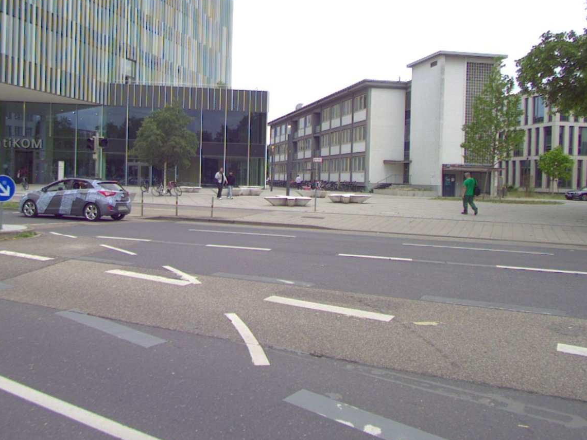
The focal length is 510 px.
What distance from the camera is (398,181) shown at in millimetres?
55733

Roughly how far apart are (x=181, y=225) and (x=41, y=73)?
31.9 m

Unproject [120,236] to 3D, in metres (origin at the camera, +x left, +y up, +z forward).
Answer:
(4.10, -0.41, 11.72)

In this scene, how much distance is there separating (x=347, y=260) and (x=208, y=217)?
9956 millimetres

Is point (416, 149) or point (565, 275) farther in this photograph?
point (416, 149)

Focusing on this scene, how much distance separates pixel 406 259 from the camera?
10.1 m

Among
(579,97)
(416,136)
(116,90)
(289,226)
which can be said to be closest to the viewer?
(289,226)

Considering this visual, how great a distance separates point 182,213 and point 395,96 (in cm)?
3974

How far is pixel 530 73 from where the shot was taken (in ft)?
74.1

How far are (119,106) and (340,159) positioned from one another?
87.2ft

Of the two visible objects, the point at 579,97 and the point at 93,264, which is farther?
the point at 579,97

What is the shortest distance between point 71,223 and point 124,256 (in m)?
7.38

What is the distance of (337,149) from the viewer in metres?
62.9

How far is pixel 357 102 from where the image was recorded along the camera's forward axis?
5785 centimetres

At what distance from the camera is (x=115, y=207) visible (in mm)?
16523

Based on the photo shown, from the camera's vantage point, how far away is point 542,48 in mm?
22051

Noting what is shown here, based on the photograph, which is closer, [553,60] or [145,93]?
[553,60]

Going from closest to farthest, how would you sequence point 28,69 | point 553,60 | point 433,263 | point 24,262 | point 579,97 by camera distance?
point 24,262 < point 433,263 < point 553,60 < point 579,97 < point 28,69

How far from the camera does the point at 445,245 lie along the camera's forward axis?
13235mm

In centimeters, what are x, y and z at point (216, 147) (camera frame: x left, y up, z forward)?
(797, 707, 5161)

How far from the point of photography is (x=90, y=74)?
1808 inches

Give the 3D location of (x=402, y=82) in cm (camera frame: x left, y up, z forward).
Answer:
(-1112, 1371, 5441)

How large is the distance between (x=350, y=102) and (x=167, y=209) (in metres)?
40.8
